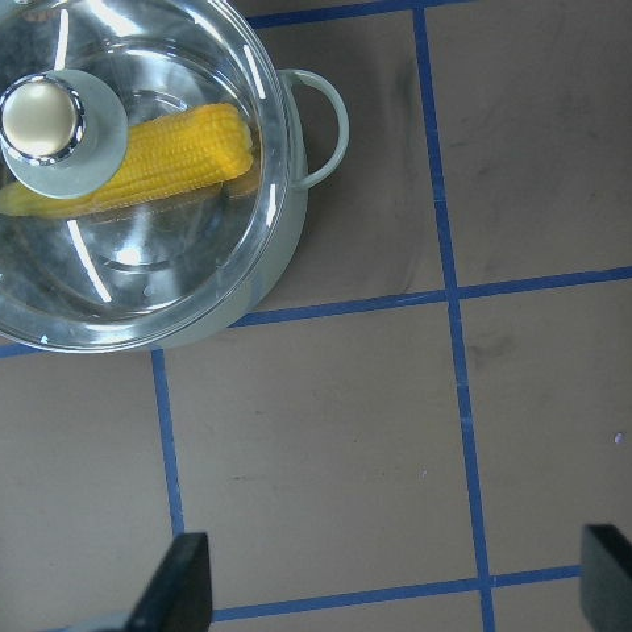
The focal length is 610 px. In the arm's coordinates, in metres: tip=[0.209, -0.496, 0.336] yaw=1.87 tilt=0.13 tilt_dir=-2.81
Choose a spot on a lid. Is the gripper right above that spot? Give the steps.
Lid: at (40, 91)
Going straight down, the gripper lands at: (364, 401)
Offset right in the image ≈ -0.159 m
Offset up in the image ≈ 0.175 m
Image right, in the arm's axes = (cos(yaw), sin(yaw)) = (cos(1.87), sin(1.87)) = (-0.295, 0.956)
Image up, in the arm's axes = (-sin(yaw), cos(yaw)) = (-0.956, -0.295)
Move = offset right × image right + offset up × image up = -0.159 × (-0.295, 0.956) + 0.175 × (-0.956, -0.295) = (-0.120, -0.204) m
Goal = tip + move = (0.209, -0.496) + (-0.120, -0.204) = (0.089, -0.700) m
Length of the move = √((-0.120)² + (-0.204)²) = 0.237 m
Lined up (within 0.02 m)? 0.237 ≥ 0.02, so no
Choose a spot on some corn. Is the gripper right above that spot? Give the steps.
Corn: at (191, 150)
Going straight down, the gripper lands at: (364, 401)
Offset right in the image ≈ -0.111 m
Offset up in the image ≈ 0.175 m
Image right, in the arm's axes = (cos(yaw), sin(yaw)) = (cos(1.87), sin(1.87)) = (-0.295, 0.956)
Image up, in the arm's axes = (-sin(yaw), cos(yaw)) = (-0.956, -0.295)
Move = offset right × image right + offset up × image up = -0.111 × (-0.295, 0.956) + 0.175 × (-0.956, -0.295) = (-0.135, -0.158) m
Goal = tip + move = (0.209, -0.496) + (-0.135, -0.158) = (0.074, -0.654) m
Length of the move = √((-0.135)² + (-0.158)²) = 0.208 m
Lined up (within 0.02 m)? 0.208 ≥ 0.02, so no
